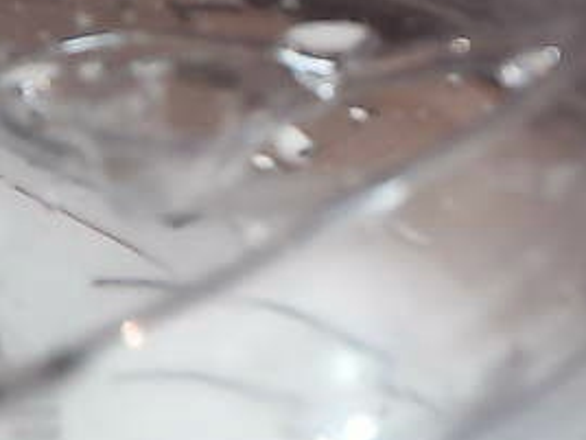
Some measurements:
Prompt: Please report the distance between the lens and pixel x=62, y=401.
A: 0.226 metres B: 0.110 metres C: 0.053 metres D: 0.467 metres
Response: A

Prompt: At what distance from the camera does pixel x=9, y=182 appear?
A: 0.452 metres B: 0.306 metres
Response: B

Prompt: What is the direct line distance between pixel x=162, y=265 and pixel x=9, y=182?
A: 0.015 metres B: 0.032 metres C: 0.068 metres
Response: C

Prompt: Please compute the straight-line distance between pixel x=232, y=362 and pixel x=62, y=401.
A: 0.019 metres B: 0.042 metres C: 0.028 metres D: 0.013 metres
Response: B

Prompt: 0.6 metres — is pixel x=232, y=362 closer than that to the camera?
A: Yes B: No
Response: A

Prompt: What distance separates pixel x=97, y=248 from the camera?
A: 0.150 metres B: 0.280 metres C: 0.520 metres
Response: B

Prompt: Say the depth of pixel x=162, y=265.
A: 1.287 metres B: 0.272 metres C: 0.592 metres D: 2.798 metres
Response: B

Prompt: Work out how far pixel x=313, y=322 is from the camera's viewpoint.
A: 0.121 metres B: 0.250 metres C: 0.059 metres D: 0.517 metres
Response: B

